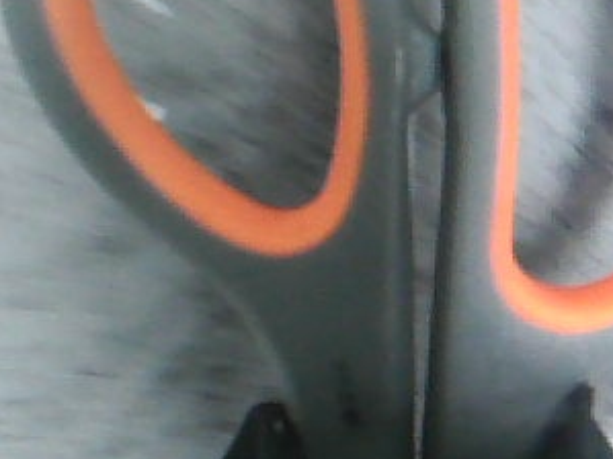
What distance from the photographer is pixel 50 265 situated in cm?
17.2

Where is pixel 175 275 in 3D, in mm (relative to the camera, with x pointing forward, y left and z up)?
(168, 21, -7)

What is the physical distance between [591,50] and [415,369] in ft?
0.203

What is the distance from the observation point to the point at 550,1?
148 millimetres

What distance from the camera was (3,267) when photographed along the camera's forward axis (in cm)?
17.4

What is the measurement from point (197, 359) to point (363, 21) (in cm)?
8.6

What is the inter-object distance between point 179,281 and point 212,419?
0.023m

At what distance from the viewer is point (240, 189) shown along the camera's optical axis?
16.3 centimetres

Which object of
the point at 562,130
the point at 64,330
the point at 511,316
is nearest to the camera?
the point at 511,316

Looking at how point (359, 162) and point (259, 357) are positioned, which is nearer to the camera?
point (359, 162)

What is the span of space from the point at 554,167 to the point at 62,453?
3.73 inches

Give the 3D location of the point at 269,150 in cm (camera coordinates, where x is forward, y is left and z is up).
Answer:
(16.1, 0.6, 1.3)

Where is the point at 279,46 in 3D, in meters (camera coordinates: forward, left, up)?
(0.158, 0.004, 0.029)

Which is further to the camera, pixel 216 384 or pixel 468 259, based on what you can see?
pixel 216 384

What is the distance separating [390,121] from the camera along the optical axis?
97mm

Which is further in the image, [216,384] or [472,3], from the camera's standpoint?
[216,384]

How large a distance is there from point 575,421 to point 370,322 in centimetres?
2.5

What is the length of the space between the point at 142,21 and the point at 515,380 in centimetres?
9.3

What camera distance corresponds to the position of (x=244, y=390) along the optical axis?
0.551ft

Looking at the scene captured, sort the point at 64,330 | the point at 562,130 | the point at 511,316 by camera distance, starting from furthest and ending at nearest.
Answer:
the point at 64,330
the point at 562,130
the point at 511,316

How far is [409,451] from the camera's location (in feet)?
0.345

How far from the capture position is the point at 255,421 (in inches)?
4.30

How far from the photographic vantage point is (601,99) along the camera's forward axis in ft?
0.487
